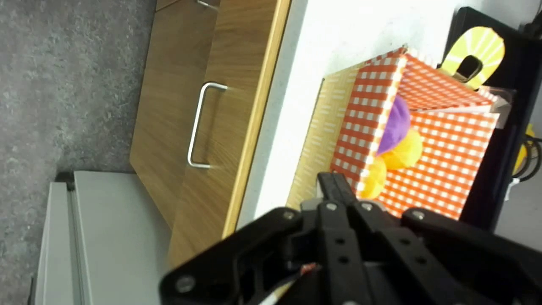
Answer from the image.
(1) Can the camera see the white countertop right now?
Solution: Yes.
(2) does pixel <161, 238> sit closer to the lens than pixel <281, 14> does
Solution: No.
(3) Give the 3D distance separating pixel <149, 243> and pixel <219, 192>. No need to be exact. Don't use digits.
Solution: Three hundred forty millimetres.
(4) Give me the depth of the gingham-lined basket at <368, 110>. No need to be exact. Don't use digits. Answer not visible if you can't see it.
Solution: Two hundred forty-six millimetres.
